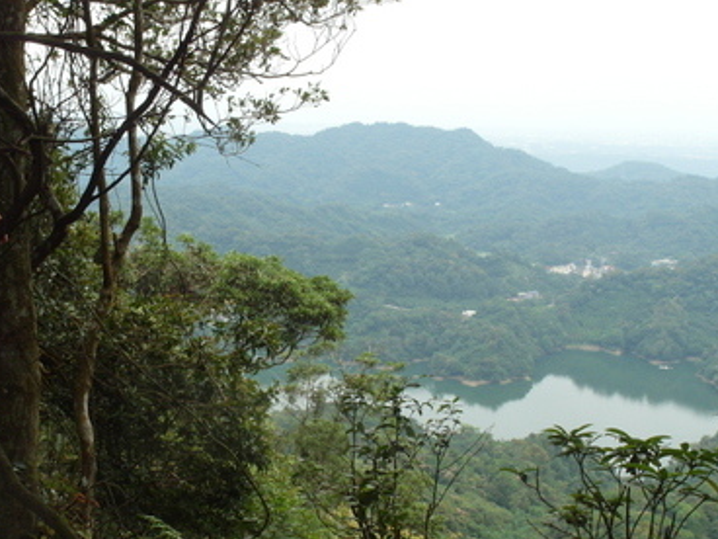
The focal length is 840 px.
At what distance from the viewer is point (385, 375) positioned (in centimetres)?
443

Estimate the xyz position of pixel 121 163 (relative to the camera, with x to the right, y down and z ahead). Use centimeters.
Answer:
(-204, -91, 718)

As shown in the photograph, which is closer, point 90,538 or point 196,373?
point 90,538

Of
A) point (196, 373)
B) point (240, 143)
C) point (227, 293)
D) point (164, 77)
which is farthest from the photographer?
point (227, 293)

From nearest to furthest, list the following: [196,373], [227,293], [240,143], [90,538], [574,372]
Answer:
[90,538], [240,143], [196,373], [227,293], [574,372]

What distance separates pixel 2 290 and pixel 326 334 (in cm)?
1043

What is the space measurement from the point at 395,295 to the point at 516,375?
8060mm

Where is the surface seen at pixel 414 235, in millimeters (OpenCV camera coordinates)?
(3581, -2183, 56102)

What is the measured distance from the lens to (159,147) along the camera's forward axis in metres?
5.59

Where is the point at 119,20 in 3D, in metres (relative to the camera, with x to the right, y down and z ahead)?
(-1.48, -1.53, 5.21)

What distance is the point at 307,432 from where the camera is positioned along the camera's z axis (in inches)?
535

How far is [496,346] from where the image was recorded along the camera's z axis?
4438 cm

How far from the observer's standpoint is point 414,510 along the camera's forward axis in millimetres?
5655

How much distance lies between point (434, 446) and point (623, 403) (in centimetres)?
4325

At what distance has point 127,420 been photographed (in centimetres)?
637

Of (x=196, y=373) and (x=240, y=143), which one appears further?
(x=196, y=373)

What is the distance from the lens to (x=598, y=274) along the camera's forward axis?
200 feet

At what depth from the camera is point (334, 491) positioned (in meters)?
4.39

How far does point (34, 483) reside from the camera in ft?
8.04

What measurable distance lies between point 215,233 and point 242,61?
103ft

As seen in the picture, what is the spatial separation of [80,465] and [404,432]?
1879 mm

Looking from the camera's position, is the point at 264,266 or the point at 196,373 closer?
the point at 196,373

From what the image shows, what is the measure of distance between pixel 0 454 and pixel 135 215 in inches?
84.6
